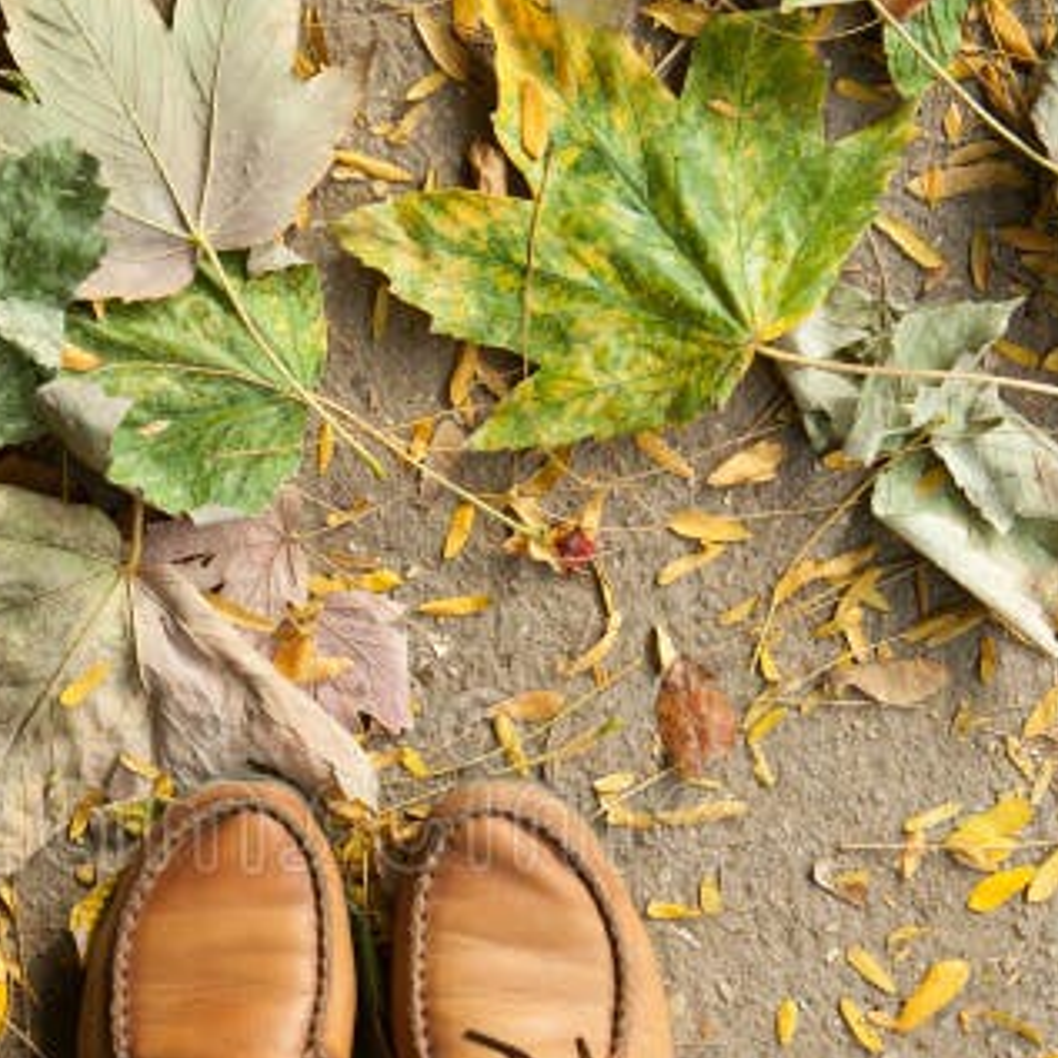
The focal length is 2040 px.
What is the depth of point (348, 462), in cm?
78.9
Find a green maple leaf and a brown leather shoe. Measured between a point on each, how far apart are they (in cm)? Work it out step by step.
Green maple leaf: pixel (632, 225), depth ≈ 74.2 cm
Brown leather shoe: pixel (221, 1039), depth ≈ 78.8 cm
Difference in the image plane ≈ 33.7 cm
Depth difference = 78.8 - 74.2 = 4.6 cm
Distance = √(difference in the image plane² + depth difference²) = √(33.7² + 4.6²) = 34.0 cm
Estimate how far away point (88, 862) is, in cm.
80.8
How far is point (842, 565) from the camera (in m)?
0.796
